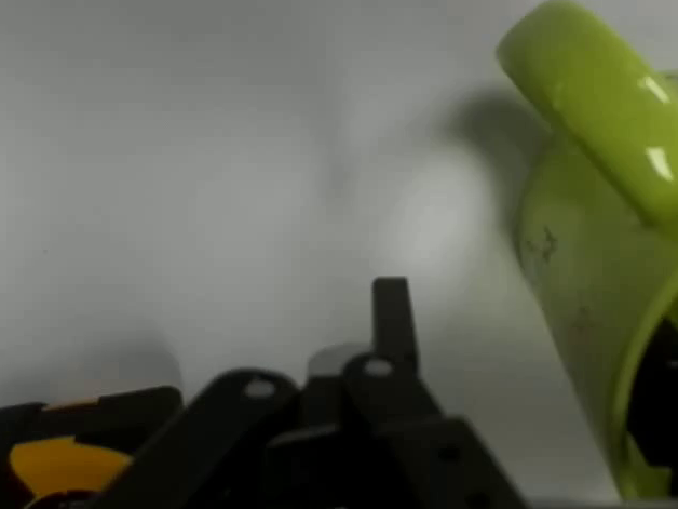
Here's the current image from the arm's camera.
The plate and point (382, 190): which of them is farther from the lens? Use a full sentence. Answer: I don't see the plate anywhere in the frame.
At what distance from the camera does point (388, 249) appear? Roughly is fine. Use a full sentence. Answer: Point (388, 249) sits 23 cm from the camera.
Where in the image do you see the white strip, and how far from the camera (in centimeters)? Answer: I don't see a white strip.
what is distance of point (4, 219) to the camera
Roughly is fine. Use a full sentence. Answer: The distance from the camera to point (4, 219) comes out to 23 cm.
